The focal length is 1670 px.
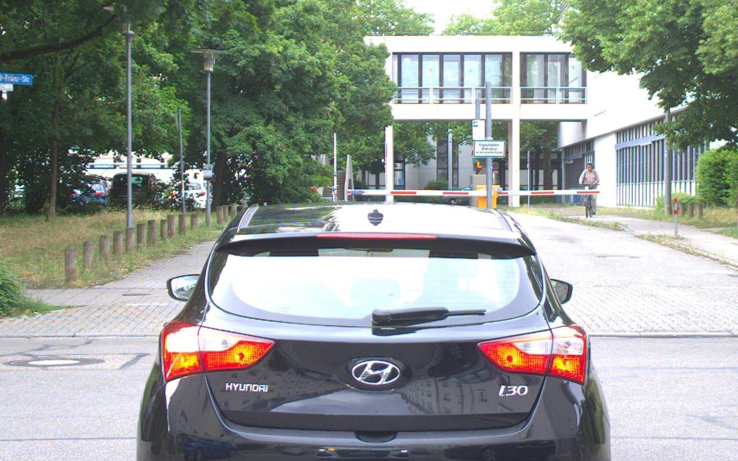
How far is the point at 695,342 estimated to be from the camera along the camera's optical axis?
17159mm

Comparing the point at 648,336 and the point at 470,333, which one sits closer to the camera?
the point at 470,333

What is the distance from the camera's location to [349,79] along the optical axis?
5282 cm

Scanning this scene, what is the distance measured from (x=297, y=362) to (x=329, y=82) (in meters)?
47.5

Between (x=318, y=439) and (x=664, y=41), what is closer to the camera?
(x=318, y=439)

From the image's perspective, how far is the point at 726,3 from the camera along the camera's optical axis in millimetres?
39854

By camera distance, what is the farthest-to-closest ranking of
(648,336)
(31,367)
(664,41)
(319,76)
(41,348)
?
(319,76)
(664,41)
(648,336)
(41,348)
(31,367)

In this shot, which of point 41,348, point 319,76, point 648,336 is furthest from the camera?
point 319,76

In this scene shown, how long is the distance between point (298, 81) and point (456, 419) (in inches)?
1829

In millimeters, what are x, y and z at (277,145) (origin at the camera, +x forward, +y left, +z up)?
(50116, 2739, 2545)

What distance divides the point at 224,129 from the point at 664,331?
34034 mm

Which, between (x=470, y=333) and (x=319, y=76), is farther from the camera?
(x=319, y=76)

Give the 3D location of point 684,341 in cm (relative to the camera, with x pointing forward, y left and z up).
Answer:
(1715, -324, -114)

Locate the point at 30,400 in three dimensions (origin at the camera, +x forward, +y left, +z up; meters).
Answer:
(12.08, 2.43, -1.21)

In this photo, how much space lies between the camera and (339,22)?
53220mm

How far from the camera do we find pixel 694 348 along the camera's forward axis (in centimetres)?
1642

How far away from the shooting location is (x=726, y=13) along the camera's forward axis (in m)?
39.1

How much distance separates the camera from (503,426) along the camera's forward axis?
5737mm

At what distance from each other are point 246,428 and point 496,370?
887 millimetres

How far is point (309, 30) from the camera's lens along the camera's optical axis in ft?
173

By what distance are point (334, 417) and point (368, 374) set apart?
0.19 meters

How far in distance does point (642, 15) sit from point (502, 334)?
3997 centimetres

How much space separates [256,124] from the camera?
51.1 metres
